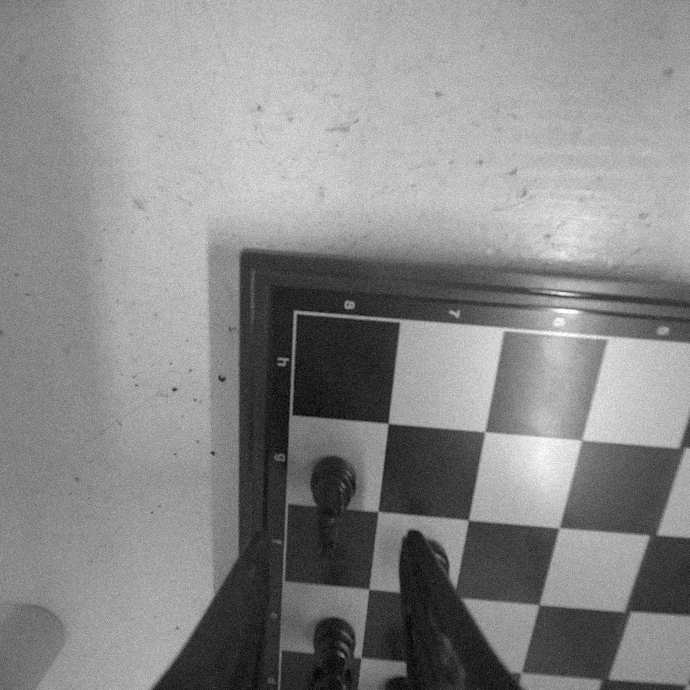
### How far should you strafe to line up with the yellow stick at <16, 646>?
11.6 centimetres to the left

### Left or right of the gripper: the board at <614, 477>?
right

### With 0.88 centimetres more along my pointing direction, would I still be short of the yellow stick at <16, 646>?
yep

